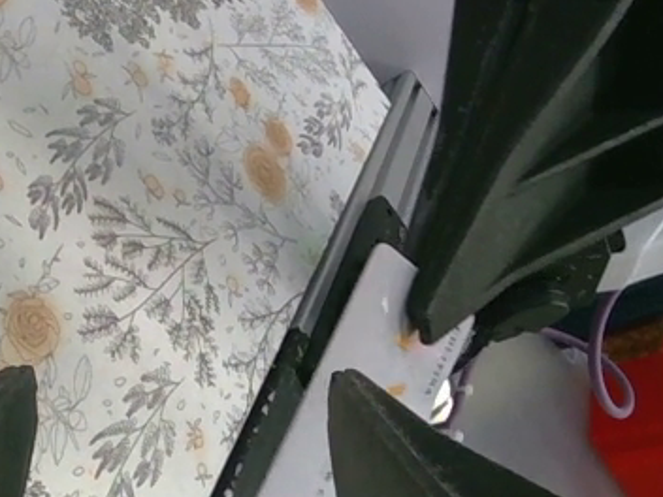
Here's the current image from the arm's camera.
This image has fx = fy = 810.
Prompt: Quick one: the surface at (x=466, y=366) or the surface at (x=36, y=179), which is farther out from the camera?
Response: The surface at (x=466, y=366).

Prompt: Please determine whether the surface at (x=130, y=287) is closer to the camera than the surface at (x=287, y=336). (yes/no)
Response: Yes.

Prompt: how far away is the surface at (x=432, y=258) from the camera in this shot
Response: Approx. 17.7 centimetres.

